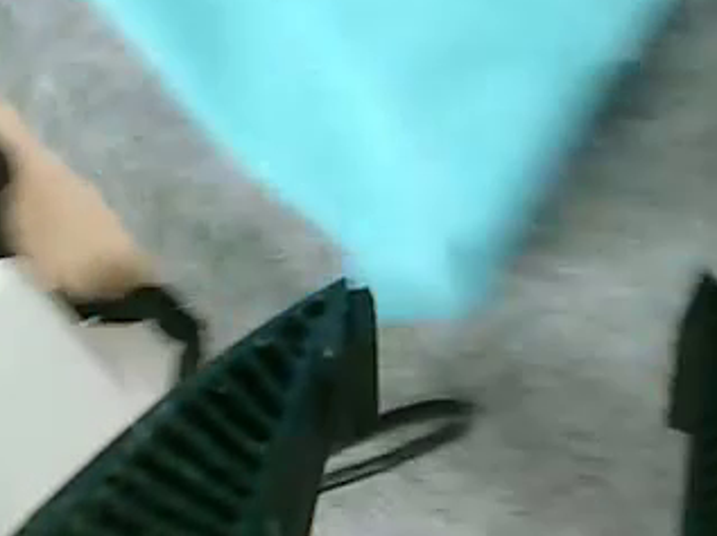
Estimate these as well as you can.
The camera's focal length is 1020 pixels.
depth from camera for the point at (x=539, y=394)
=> 8in
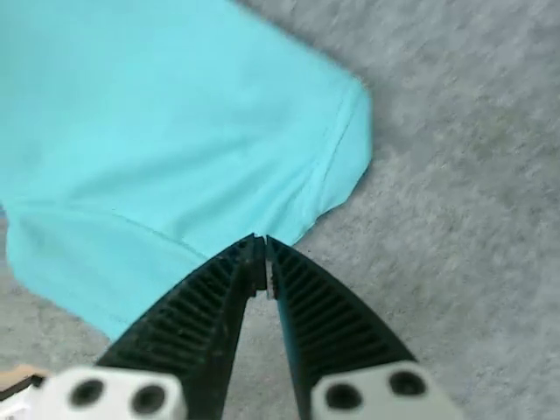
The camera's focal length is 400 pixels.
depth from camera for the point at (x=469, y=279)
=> 10in
